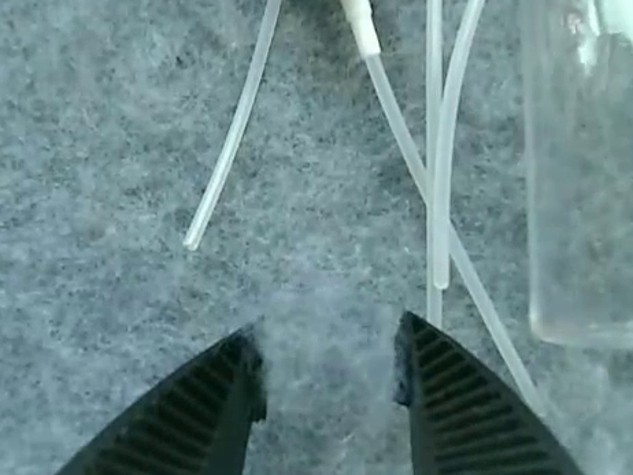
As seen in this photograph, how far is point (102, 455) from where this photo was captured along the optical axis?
0.298 feet

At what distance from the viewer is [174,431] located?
3.85 inches

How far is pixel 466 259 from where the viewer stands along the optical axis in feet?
0.426

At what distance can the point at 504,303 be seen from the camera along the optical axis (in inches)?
5.09

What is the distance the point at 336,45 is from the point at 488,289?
0.199 ft

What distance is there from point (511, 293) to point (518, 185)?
23 millimetres

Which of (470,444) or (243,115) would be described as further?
(243,115)

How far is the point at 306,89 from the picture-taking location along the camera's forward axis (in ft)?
0.435

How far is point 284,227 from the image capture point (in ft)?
0.431

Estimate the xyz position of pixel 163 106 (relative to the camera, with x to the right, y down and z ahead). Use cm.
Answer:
(-3.3, -2.8, 13.3)

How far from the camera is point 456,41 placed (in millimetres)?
132

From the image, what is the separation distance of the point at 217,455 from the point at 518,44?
10.1 centimetres

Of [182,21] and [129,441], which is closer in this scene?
[129,441]

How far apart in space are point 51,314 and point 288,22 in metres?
0.081

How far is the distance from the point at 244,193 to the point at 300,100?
0.023 meters

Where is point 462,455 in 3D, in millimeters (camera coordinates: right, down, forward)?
(21, 32, 91)

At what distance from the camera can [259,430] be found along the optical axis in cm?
13.0

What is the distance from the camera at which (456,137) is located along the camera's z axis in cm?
13.1

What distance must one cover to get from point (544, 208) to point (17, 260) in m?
0.113

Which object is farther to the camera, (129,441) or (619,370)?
(619,370)

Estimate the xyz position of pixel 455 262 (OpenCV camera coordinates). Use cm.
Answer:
(2.9, 0.5, 13.0)
